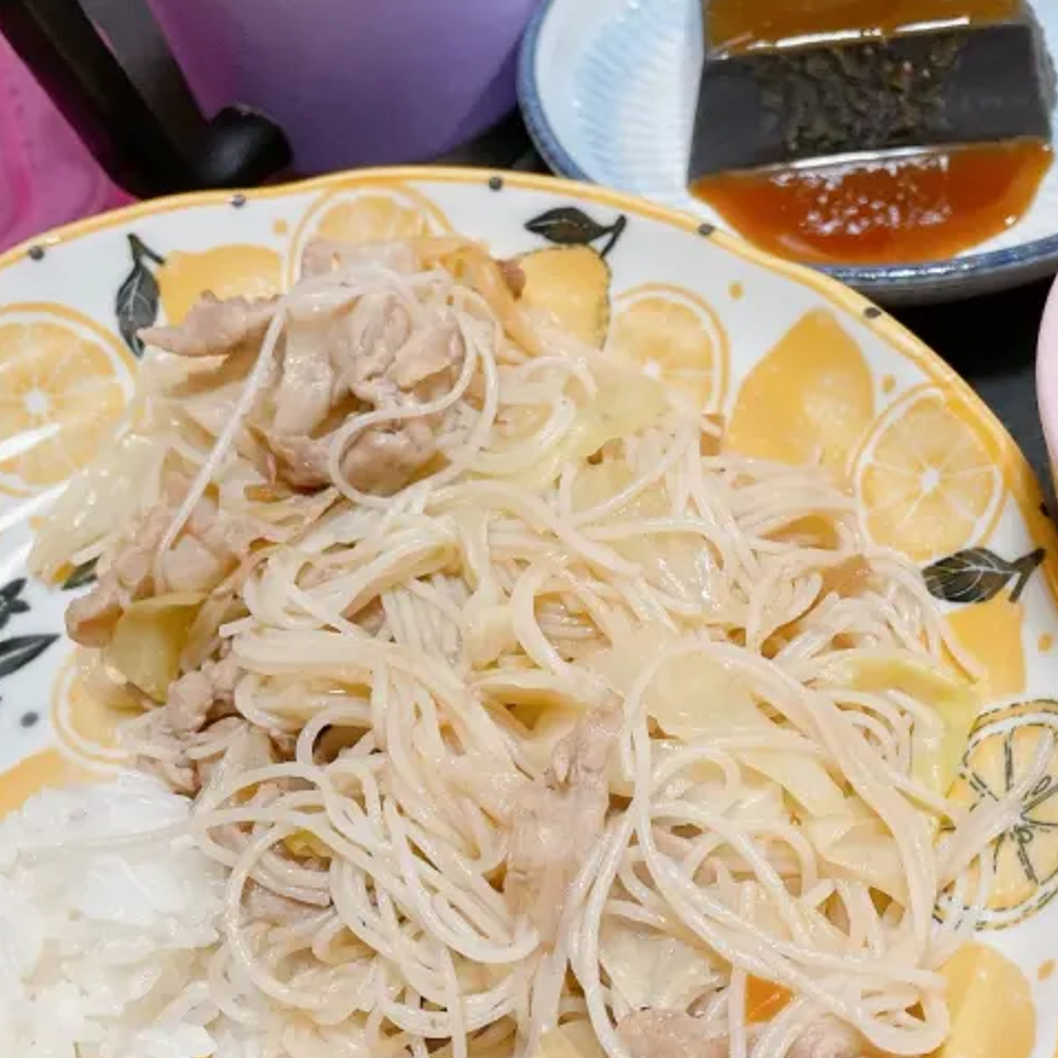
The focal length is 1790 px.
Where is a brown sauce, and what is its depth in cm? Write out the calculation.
Location: (884, 202)
Opposite edges: (720, 220), (1039, 184)
Size in pixels = √((1039 − 720)² + (220 − 184)²) = 321 px
Actual size ≈ 6.2 cm
Distance from the camera = focal length × actual size / size in pixels = 1790 × 6.2 / 321 = 34.6 cm
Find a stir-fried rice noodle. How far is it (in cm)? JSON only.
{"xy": [532, 753], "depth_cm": 27.0}
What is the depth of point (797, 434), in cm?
30.2
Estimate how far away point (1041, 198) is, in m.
0.348
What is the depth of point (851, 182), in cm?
35.3
